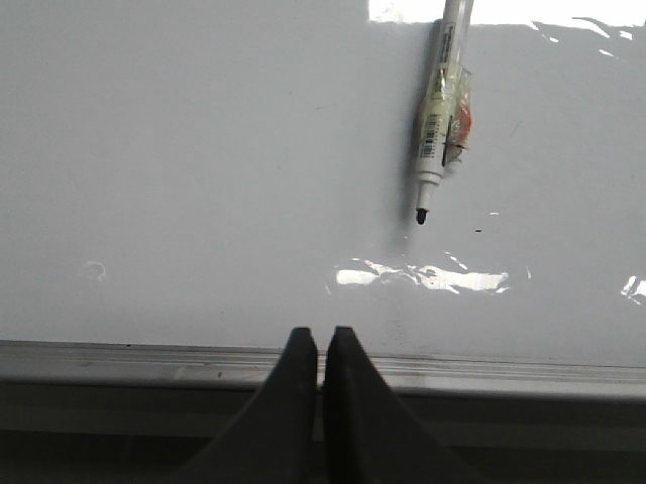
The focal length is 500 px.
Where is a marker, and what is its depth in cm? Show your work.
Pixel: (438, 111)
Endpoints: (424, 108), (454, 113)
Apparent span = √((454 − 424)² + (113 − 108)²) = 30 px
True span ≈ 1.5 cm
Depth = focal length × true span ÷ apparent span = 500 × 1.5 ÷ 30 = 25.0 cm
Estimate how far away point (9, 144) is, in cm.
26.8
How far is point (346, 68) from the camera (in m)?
0.284
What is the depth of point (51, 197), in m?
0.266
